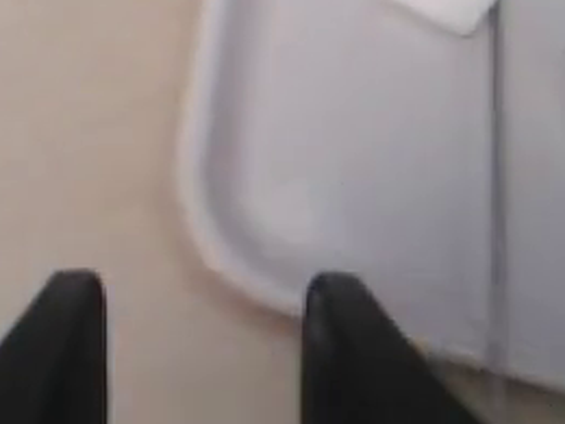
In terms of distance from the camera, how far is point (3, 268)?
0.24 metres

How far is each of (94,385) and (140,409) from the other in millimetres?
137

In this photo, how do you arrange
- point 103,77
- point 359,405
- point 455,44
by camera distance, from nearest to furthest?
point 359,405, point 103,77, point 455,44

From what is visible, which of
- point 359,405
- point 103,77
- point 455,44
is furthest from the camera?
point 455,44

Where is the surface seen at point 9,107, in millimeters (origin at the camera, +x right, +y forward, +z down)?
(-65, 250, -24)

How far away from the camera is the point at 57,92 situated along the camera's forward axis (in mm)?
255

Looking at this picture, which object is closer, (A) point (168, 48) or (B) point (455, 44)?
(A) point (168, 48)

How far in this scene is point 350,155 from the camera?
0.27 m

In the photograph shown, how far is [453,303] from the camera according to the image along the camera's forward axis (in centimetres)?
27.0

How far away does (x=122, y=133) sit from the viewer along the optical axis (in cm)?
25.8

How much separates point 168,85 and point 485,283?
0.09 m

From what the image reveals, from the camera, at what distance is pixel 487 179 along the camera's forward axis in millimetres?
285

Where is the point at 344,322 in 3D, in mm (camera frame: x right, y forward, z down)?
(6, 105, 10)

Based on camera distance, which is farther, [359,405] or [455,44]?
[455,44]

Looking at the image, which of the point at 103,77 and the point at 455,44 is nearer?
the point at 103,77

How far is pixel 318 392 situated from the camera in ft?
0.35

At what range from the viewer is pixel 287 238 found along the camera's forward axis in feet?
0.86

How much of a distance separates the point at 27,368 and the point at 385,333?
0.03 metres

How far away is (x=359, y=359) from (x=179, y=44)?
0.18 m

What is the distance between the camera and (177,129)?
10.35 inches

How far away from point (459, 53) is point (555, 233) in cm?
5.4

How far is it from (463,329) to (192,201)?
0.07 meters

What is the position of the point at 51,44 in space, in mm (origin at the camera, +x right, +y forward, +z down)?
(-57, 259, -41)
